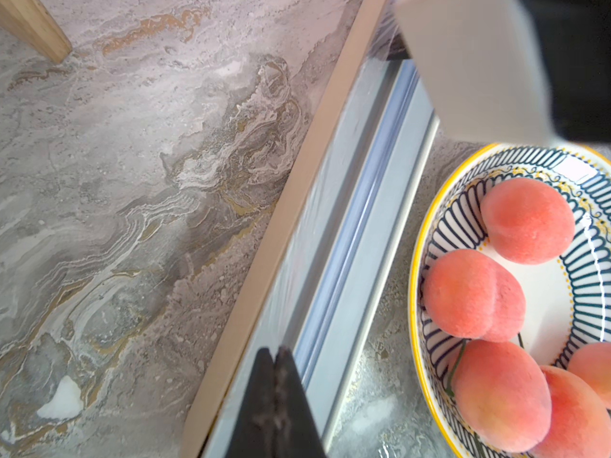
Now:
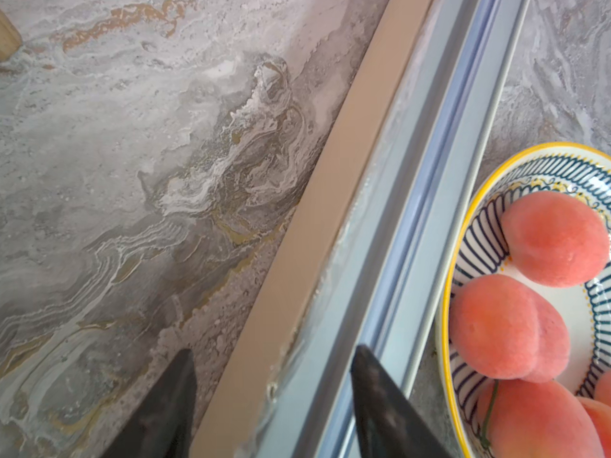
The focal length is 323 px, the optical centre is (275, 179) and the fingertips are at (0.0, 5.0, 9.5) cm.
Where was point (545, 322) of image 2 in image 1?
[502, 288]
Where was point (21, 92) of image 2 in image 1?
[71, 88]
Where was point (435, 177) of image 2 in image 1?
[382, 164]
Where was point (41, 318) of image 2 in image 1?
[84, 265]
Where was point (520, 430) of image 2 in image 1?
[477, 381]
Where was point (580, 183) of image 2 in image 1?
[562, 173]
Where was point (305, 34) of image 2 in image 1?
[303, 37]
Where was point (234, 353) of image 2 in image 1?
[236, 304]
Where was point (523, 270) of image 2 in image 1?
[497, 248]
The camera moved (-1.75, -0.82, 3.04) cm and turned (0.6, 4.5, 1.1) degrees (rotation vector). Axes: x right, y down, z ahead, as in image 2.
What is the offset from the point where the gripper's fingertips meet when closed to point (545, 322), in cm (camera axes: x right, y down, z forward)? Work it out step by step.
Same point in image 1: (502, 288)
Lens distortion: small
Corrected for the turn = (502, 288) rotated by (-0.6, -4.5, -1.1) degrees = (469, 282)
Shift in x = 469 - 545 = -76 px
Pixels from centre = 469 - 275 = 194 px
Depth = (focal length × move right - pixels from centre × move ahead) / shift = (323 × (-1.75) - 194 × 3.04) / (-76) = (-565.25 - 589.76) / (-76) = -1155.01 / (-76) = 15.2 cm
Right of the camera ≈ 12.7 cm
Down from the camera ≈ 6.4 cm
Offset = (right, down, depth) - fingertips = (12.7, 6.4, 15.2) - (0.0, 5.0, 9.5) = (12.7, 1.4, 5.7) cm
Between the fingers? no
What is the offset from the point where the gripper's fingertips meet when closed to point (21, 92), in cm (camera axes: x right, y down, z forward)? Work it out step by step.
Same point in image 1: (71, 88)
Lens distortion: small
Corrected for the turn = (71, 88) rotated by (-0.6, -4.5, -1.1) degrees = (32, 91)
Shift in x = 32 - 21 = 11 px
Pixels from centre = 32 - 275 = -243 px
Depth = (focal length × move right - pixels from centre × move ahead) / shift = (323 × (-1.75) - (-243) × 3.04) / 11 = (-565.25 - (-738.72)) / 11 = 173.47 / 11 = 15.8 cm
Right of the camera ≈ -12.4 cm
Down from the camera ≈ -4.0 cm
Offset = (right, down, depth) - fingertips = (-12.4, -4.0, 15.8) - (0.0, 5.0, 9.5) = (-12.4, -9.0, 6.3) cm
Between the fingers? no
